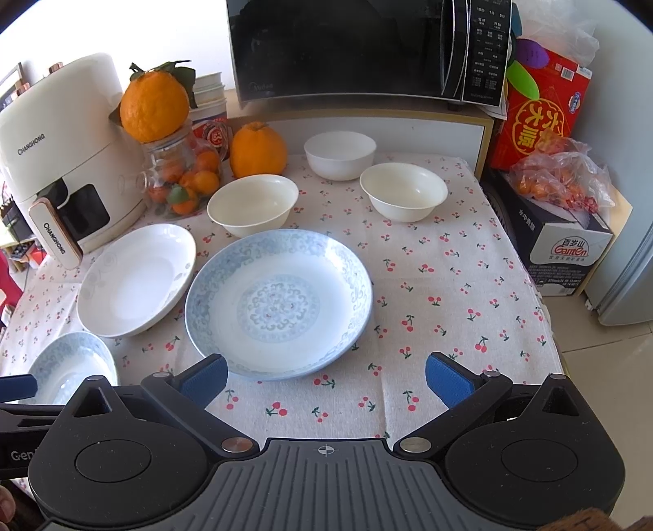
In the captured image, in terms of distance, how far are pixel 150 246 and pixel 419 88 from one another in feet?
1.570

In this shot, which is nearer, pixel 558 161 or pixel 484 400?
pixel 484 400

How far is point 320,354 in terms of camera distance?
0.263 metres

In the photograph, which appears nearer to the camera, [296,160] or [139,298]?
[139,298]

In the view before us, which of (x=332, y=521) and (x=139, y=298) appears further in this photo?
(x=139, y=298)

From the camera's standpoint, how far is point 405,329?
0.285 meters

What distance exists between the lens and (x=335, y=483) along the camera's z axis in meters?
0.047

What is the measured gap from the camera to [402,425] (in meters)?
0.223

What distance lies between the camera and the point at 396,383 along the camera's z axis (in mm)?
248

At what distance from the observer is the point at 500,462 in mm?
45

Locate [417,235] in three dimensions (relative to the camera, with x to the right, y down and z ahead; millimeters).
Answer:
(114, -60, 373)

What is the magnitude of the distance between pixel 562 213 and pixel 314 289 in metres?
0.612

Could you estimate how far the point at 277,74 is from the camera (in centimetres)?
40.0

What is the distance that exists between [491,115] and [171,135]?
1.885 ft

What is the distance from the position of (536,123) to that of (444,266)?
1.831 ft

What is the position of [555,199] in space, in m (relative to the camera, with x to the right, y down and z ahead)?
(0.511, -0.188, 0.525)

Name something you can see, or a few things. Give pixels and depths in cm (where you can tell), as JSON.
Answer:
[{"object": "larger bowl", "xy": [253, 204], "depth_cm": 40.6}, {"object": "small bowl", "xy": [339, 153]}, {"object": "red box", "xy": [538, 118], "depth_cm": 52.2}, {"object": "black microwave", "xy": [367, 49], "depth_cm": 37.3}]

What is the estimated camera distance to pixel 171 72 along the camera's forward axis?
11.85 inches
